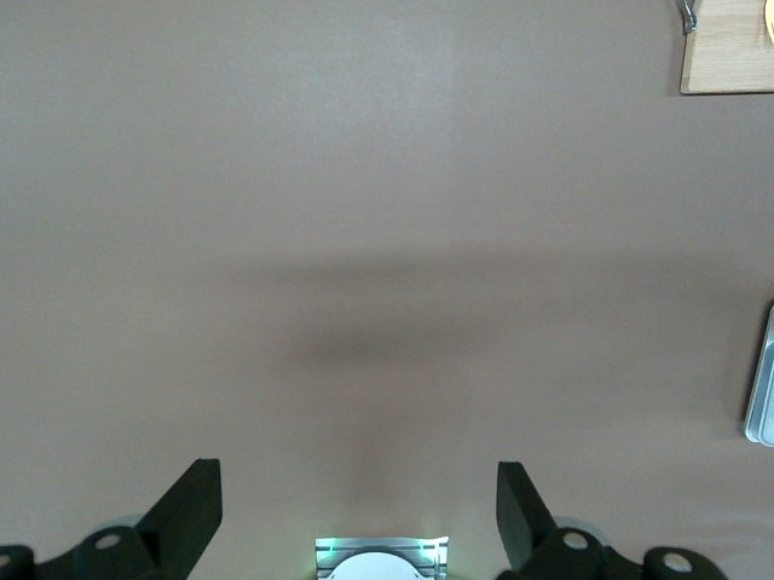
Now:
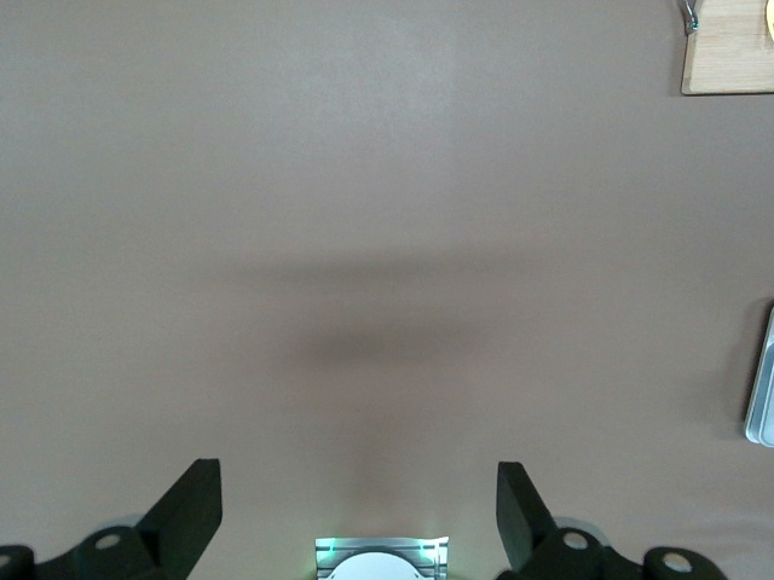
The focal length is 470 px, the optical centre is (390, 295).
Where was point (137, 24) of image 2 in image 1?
[136, 25]
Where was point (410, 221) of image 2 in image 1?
[409, 221]
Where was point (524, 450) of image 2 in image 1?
[524, 450]
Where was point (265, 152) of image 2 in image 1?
[264, 153]
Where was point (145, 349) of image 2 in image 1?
[145, 350]
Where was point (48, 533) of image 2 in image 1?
[49, 533]
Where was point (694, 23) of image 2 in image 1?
[693, 23]
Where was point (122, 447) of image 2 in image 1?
[122, 447]
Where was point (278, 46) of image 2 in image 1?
[277, 47]
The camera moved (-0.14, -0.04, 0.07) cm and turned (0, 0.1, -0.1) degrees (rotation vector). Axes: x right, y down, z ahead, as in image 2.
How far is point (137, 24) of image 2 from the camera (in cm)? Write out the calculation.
Same point in image 1: (136, 25)
Lens distortion: small
Without the rotation = (136, 25) rotated by (0, -0.1, 0.1) degrees = (135, 24)
Disparity in x = 135 − 137 = -2 px, too small to triangulate
Estimated depth ≈ 48.9 cm
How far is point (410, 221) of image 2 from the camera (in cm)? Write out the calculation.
Same point in image 1: (409, 221)
Lens distortion: small
Without the rotation = (409, 221) rotated by (0, -0.1, 0.1) degrees = (408, 221)
Disparity in x = 408 − 410 = -2 px, too small to triangulate
Estimated depth ≈ 55.1 cm
